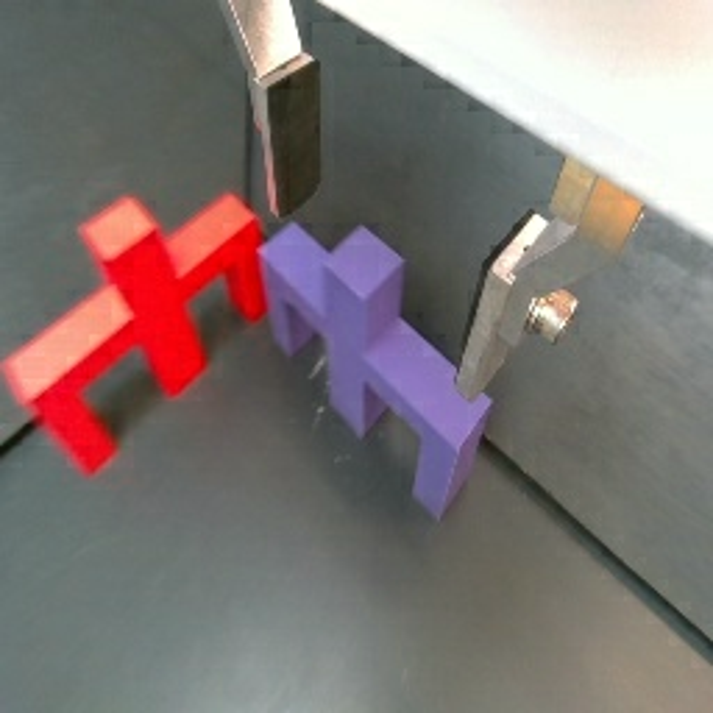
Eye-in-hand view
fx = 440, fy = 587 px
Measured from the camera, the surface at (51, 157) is 30.1 cm away.
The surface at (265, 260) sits 27.9 cm from the camera.
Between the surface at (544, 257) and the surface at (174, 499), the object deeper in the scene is the surface at (174, 499).
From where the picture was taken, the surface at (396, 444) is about 29.2 cm away.
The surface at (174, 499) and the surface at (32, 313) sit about 14.2 cm from each other.
